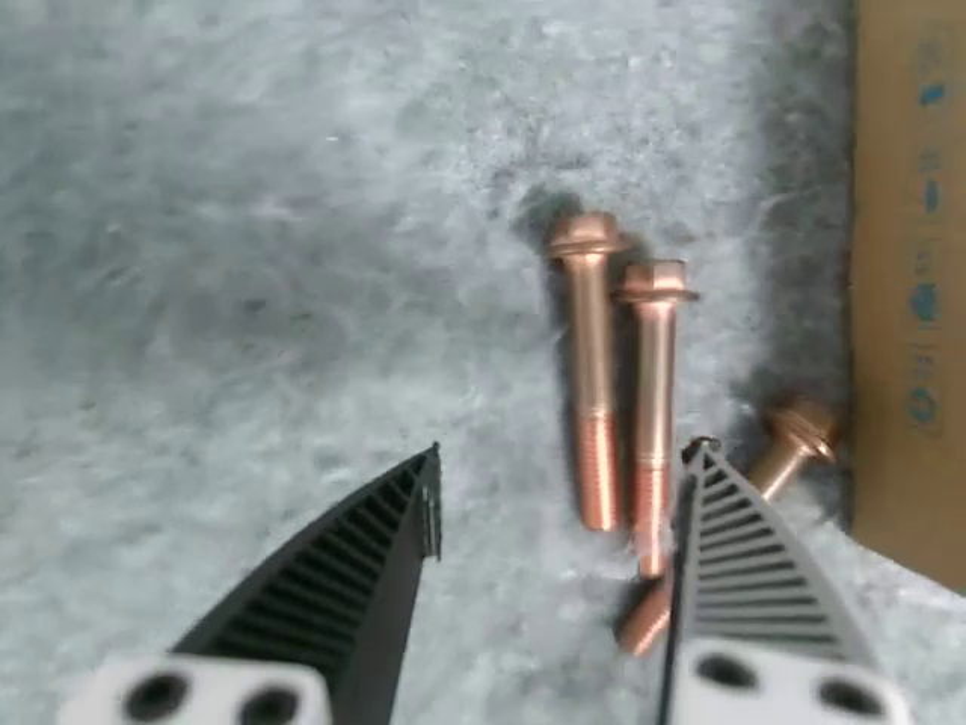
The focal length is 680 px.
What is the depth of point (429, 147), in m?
0.167
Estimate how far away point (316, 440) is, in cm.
16.4
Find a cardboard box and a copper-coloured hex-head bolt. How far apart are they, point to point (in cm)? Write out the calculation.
Cardboard box: at (910, 129), depth ≈ 15.5 cm
Copper-coloured hex-head bolt: at (584, 237), depth ≈ 15.6 cm
Difference in the image plane ≈ 7.8 cm
Depth difference = 15.6 - 15.5 = 0.1 cm
Straight-line distance = √(difference in the image plane² + depth difference²) = √(7.8² + 0.1²) = 7.8 cm
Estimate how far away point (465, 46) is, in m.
0.168
